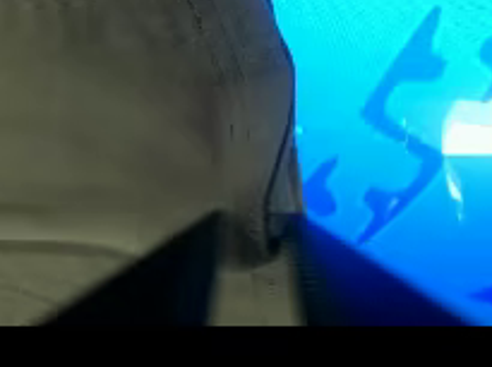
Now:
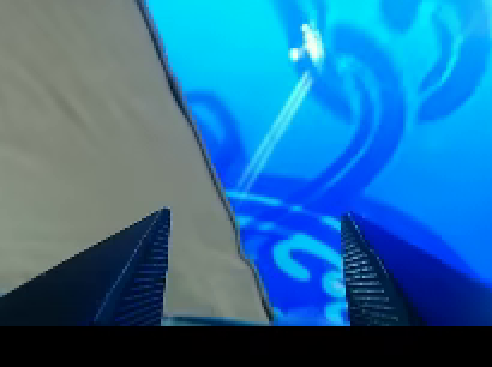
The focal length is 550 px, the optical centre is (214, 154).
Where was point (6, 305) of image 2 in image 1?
on the gripper
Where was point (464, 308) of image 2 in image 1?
on the gripper
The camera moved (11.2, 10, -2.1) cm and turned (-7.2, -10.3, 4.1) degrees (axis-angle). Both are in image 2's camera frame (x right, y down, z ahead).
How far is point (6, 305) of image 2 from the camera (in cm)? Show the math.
Match in image 1: it moves with the camera, so can't triangulate
Depth ≈ 10.8 cm
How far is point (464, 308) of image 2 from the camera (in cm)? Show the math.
Match in image 1: it moves with the camera, so can't triangulate
Depth ≈ 11.1 cm
